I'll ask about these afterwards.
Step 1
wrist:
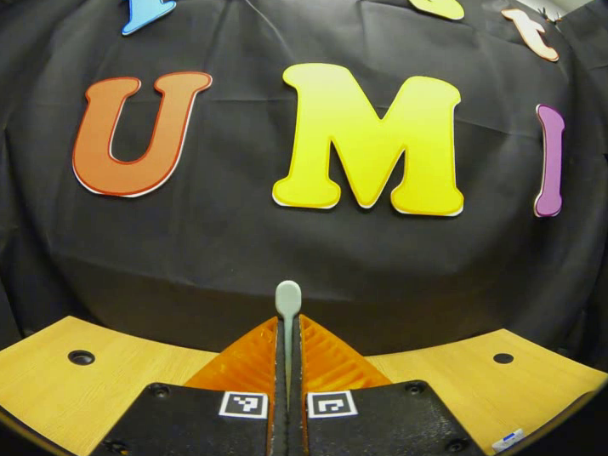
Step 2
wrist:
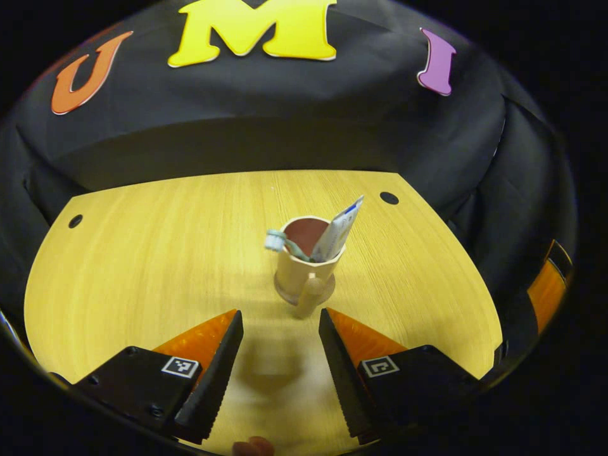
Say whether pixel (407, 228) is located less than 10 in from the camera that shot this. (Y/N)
N.
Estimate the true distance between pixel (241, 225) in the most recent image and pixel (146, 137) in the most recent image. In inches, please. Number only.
11.3
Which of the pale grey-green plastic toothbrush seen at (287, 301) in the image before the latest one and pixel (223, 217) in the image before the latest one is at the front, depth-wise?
pale grey-green plastic toothbrush seen at (287, 301) in the image before the latest one
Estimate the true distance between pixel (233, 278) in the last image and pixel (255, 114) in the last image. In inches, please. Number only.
12.9
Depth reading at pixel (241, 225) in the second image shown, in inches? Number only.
14.7
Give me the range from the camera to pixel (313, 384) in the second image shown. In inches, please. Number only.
7.6
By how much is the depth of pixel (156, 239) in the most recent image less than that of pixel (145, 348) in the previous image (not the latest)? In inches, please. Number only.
2.3
